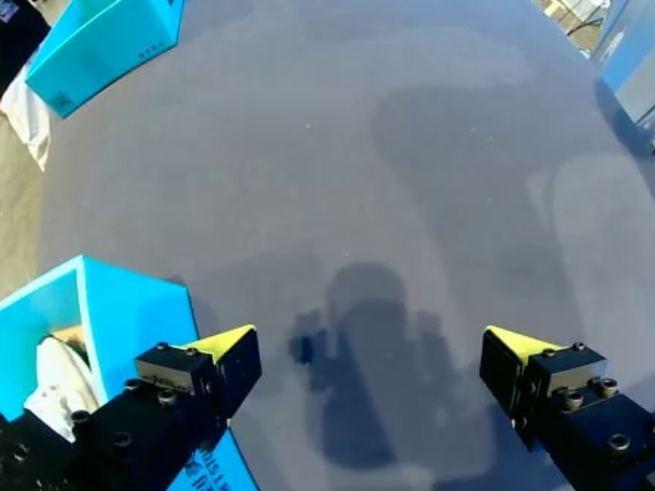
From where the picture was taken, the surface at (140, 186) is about 34.3 centimetres away.
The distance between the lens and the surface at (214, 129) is 34.6 centimetres.
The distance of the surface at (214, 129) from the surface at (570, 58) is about 53.3 centimetres.
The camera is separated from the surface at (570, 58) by 30.6 centimetres.
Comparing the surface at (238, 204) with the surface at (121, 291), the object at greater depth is the surface at (238, 204).
